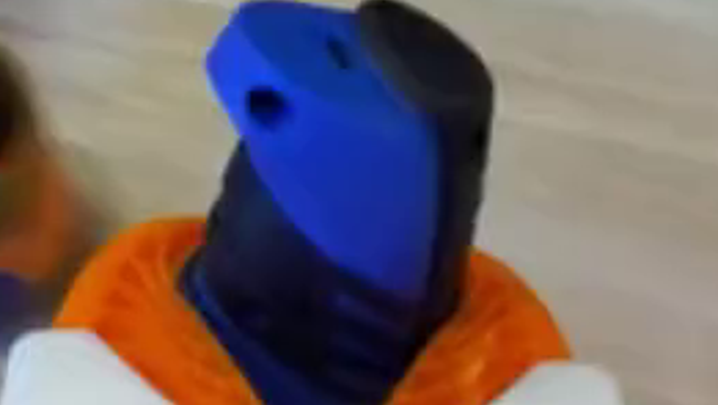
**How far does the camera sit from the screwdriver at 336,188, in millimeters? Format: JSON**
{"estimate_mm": 161}

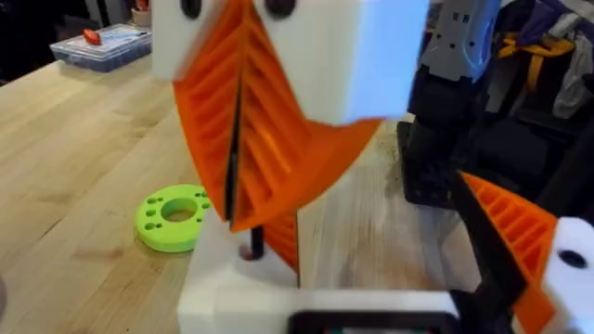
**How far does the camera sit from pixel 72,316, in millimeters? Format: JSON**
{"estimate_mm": 284}

